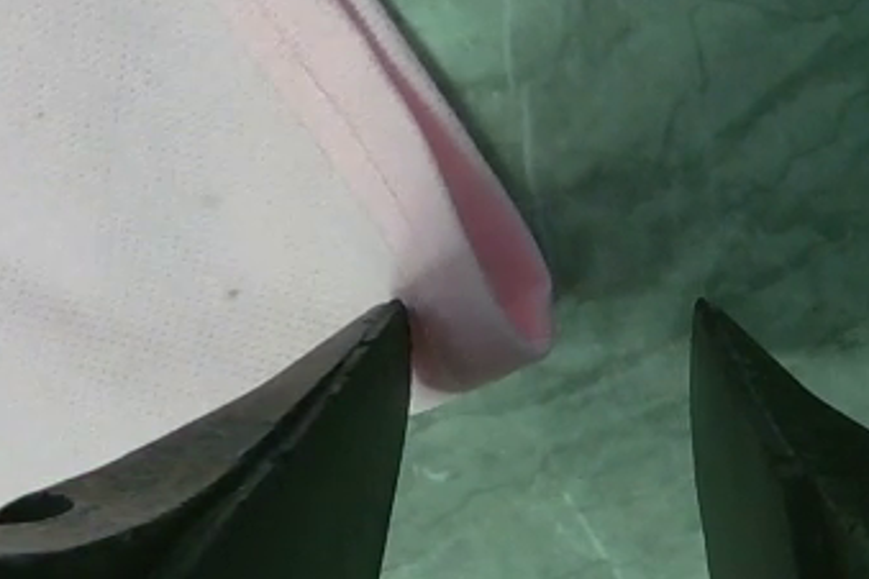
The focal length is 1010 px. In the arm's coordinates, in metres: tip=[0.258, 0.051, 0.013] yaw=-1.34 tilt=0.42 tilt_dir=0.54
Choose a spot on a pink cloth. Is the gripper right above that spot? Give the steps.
Pink cloth: at (96, 137)
Going straight down, the gripper lands at: (548, 324)
Error right in the image ~ -0.065 m
Error up in the image ~ 0.029 m
Image right, in the arm's axes = (cos(yaw), sin(yaw)) = (cos(-1.34), sin(-1.34)) = (0.229, -0.973)
Image up, in the arm's axes = (-sin(yaw), cos(yaw)) = (0.973, 0.229)
Move = error right * image right + error up * image up = -0.065 * (0.229, -0.973) + 0.029 * (0.973, 0.229) = (0.013, 0.070) m
New position = tip + move = (0.258, 0.051) + (0.013, 0.070) = (0.271, 0.121) m
Length of the move = sqrt(0.013**2 + 0.070**2) = 0.071 m
Lined up (within 0.02 m)? 0.071 >= 0.02, so no
